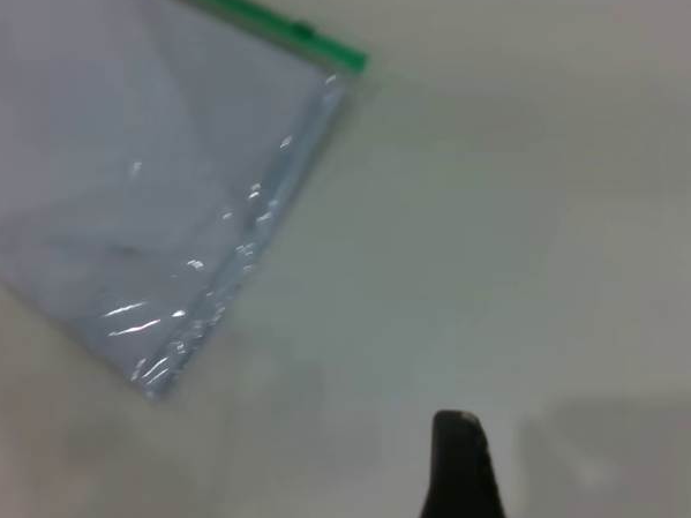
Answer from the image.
**Question:** Compare the depth of the bag near (127, 182) and pixel (613, 400). Which is farther? Return JSON.
**Answer:** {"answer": "bag near (127, 182)"}

**Question:** Which one is deeper in the image, pixel (307, 25) or pixel (608, 381)? Return JSON.
**Answer:** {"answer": "pixel (307, 25)"}

**Question:** Measure how far the bag near (127, 182) and pixel (488, 355) are from each other. (in cm) Return JSON.
**Answer:** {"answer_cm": 24.1}

